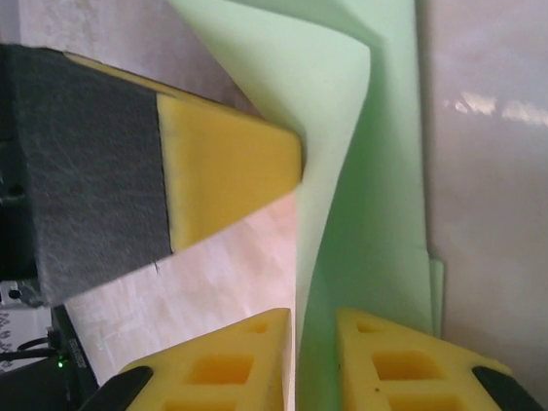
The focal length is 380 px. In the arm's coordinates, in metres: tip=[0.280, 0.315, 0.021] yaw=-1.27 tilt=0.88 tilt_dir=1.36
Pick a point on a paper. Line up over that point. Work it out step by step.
Paper: at (370, 236)
Where the gripper would land: (314, 326)
Error right in the picture ~ 0.011 m
Error up in the picture ~ 0.023 m
Picture right, in the arm's axes = (cos(yaw), sin(yaw)) = (cos(-1.27), sin(-1.27)) = (0.296, -0.955)
Picture up, in the arm's axes = (-sin(yaw), cos(yaw)) = (0.955, 0.296)
Move = error right * picture right + error up * picture up = 0.011 * (0.296, -0.955) + 0.023 * (0.955, 0.296) = (0.025, -0.004) m
Target = tip + move = (0.280, 0.315) + (0.025, -0.004) = (0.305, 0.311) m
Length of the move = sqrt(0.025**2 + (-0.004)**2) = 0.025 m
Lined up before the move (within 0.02 m)? 0.025 >= 0.02, so no
